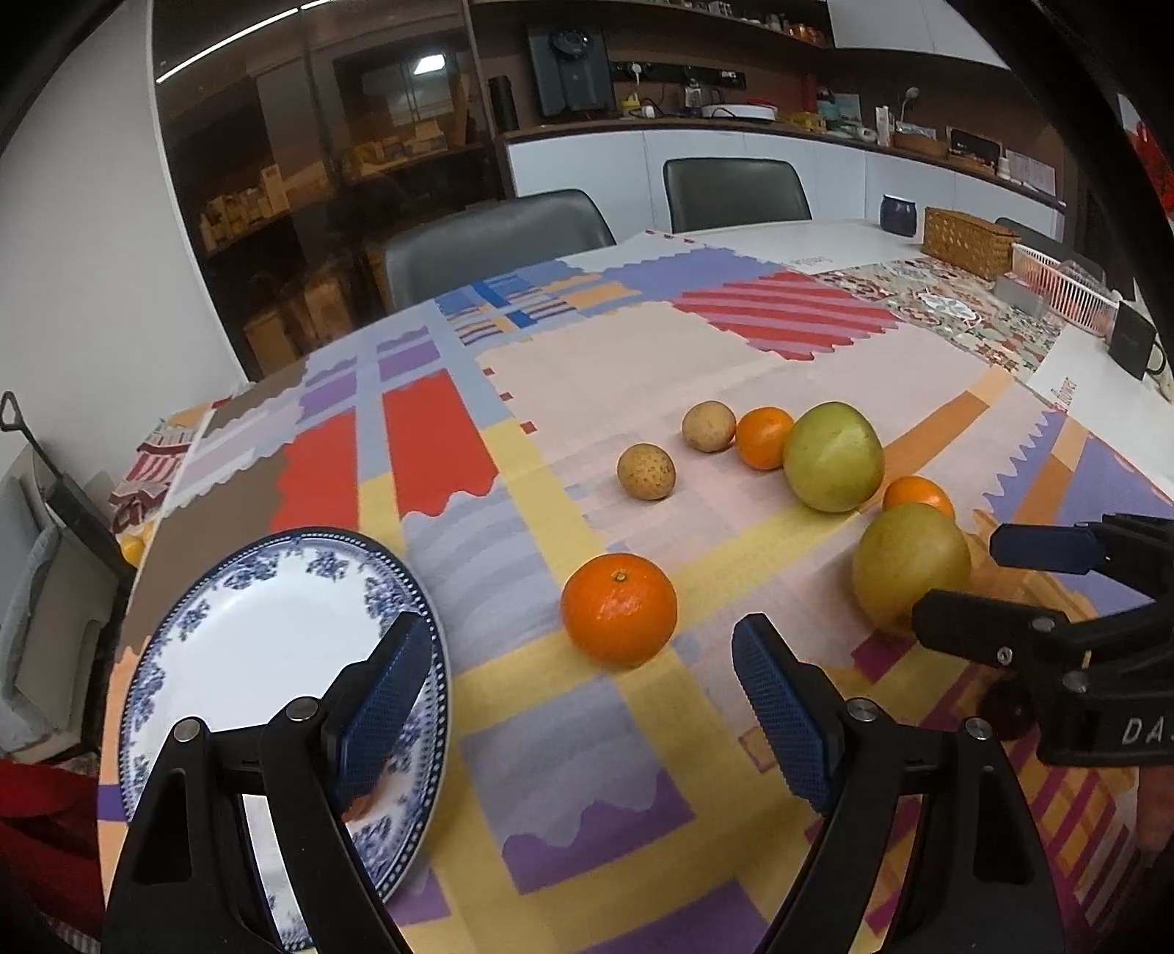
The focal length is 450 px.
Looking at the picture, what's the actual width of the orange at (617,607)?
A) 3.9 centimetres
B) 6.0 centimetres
A
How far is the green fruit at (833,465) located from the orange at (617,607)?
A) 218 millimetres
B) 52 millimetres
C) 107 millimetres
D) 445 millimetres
C
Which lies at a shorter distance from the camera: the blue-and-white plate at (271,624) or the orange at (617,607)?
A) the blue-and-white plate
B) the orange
B
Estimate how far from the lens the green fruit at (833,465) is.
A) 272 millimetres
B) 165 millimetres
B
